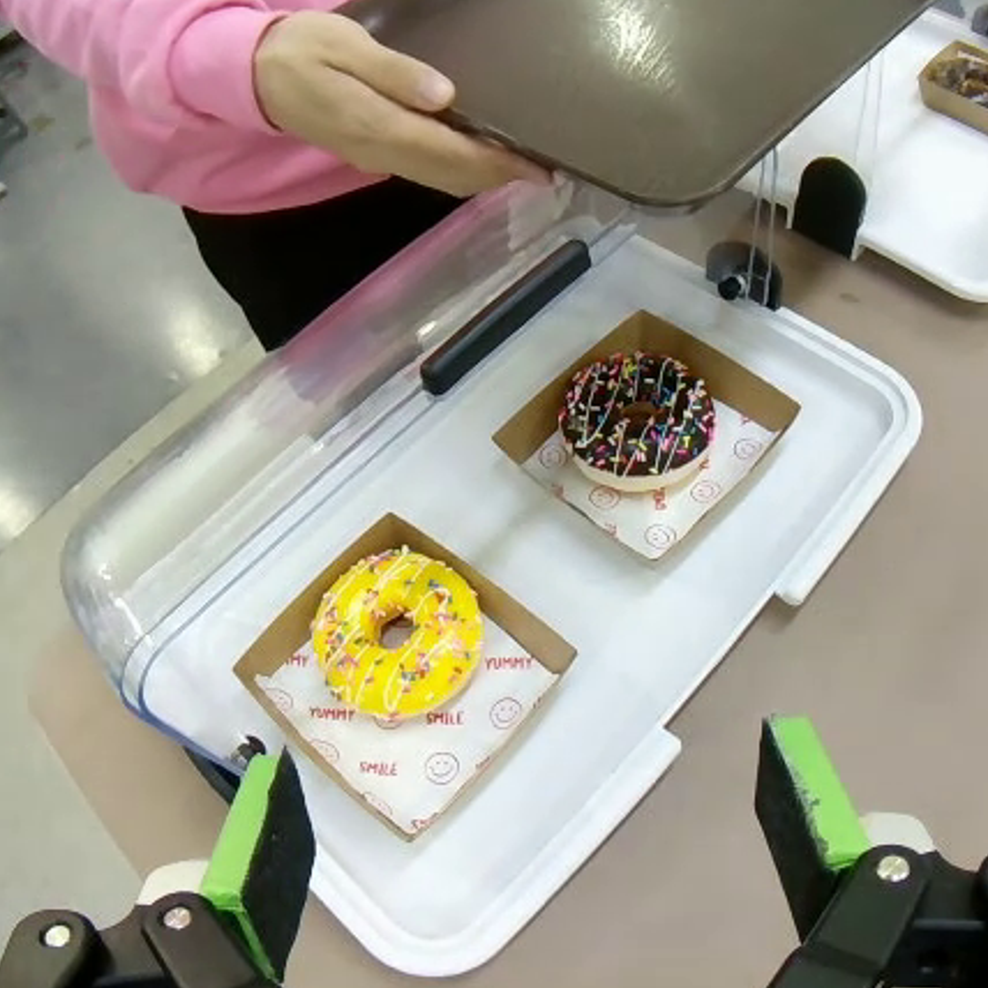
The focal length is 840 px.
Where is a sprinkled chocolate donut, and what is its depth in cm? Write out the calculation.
Pixel: (638, 412)
Opposite edges: (560, 407), (713, 435)
Span in pixels = √((713 - 560)² + (435 - 407)²) = 156 px
Physical span ≈ 9.2 cm
Distance = focal length × physical span / span in pixels = 840 × 9.2 / 156 = 49.5 cm
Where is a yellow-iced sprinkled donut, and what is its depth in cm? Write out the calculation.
Pixel: (407, 682)
Opposite edges: (338, 695), (458, 575)
Span in pixels = √((458 - 338)² + (695 - 575)²) = 170 px
Physical span ≈ 9.2 cm
Distance = focal length × physical span / span in pixels = 840 × 9.2 / 170 = 45.5 cm
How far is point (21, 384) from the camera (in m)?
1.929
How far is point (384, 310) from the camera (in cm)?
35.3
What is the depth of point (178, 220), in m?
2.206
